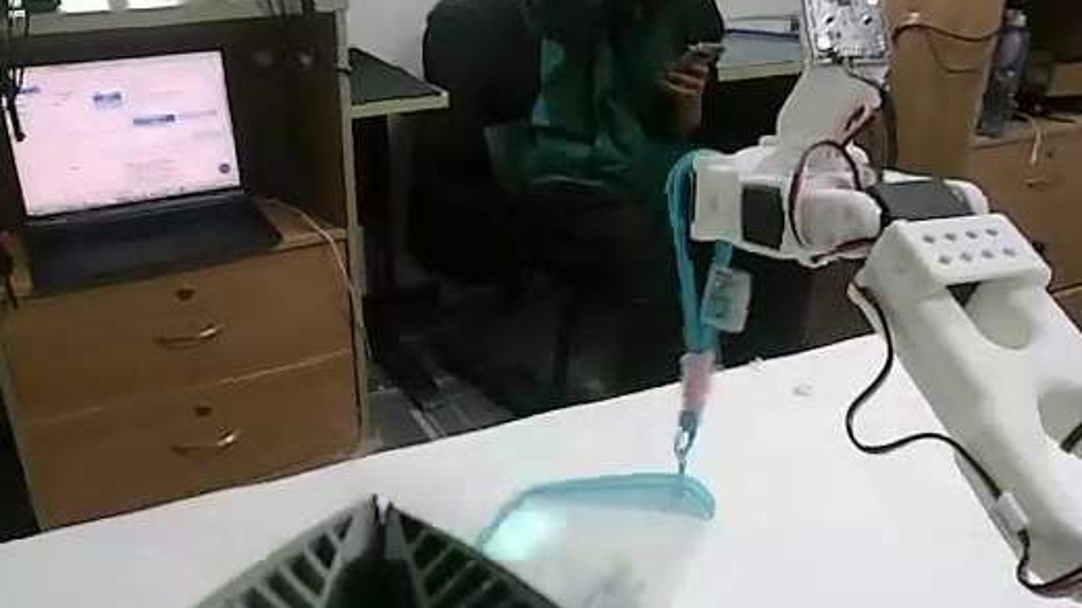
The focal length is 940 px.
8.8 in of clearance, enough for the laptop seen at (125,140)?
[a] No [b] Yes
[a]
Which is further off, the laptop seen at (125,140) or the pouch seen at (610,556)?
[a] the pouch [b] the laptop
[b]
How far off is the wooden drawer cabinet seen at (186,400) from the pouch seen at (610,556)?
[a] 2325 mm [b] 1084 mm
[b]
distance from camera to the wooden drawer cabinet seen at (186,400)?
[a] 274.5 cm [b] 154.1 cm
[b]
